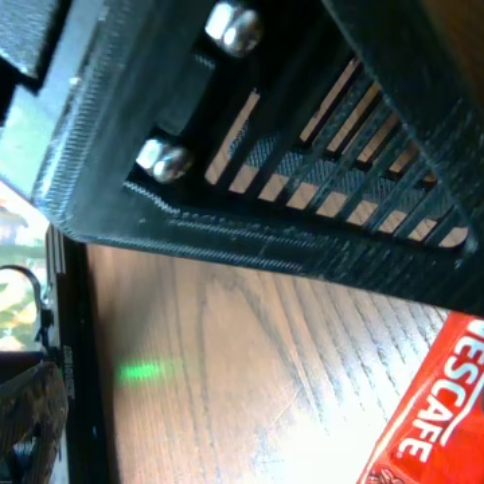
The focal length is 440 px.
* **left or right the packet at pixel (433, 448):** right
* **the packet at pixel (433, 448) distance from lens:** 4 inches
